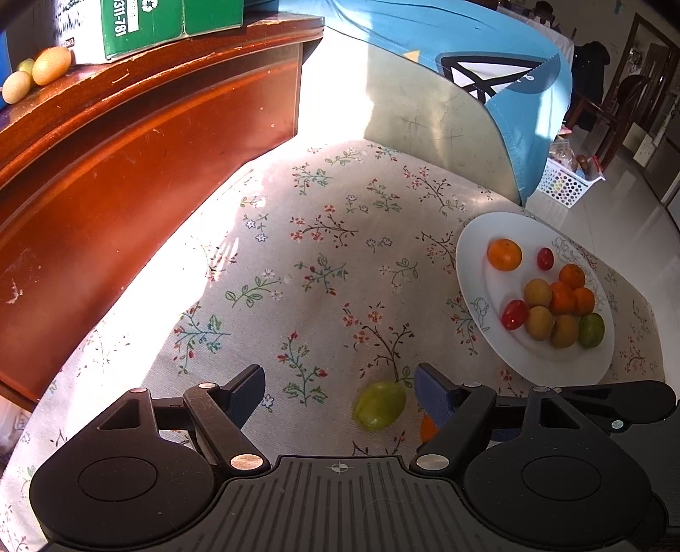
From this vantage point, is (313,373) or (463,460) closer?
(463,460)

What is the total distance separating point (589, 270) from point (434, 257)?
0.671 ft

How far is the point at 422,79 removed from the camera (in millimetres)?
289

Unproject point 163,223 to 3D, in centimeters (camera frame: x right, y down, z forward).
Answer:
(-15.9, -6.3, 24.8)

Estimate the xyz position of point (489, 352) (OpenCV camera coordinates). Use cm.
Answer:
(12.0, 4.7, 23.3)

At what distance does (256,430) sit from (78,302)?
0.558 ft

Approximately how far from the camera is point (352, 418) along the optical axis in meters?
0.193

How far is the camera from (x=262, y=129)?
0.316 meters

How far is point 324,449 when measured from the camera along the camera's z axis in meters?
0.179

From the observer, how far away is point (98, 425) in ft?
0.206

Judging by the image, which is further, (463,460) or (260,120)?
(260,120)

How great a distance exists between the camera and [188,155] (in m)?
0.236

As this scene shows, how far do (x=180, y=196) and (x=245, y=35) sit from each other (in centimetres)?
15.6

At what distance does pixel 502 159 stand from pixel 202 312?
13.82 inches

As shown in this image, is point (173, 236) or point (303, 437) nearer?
point (303, 437)

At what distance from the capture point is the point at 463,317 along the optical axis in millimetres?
249

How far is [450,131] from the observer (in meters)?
0.322
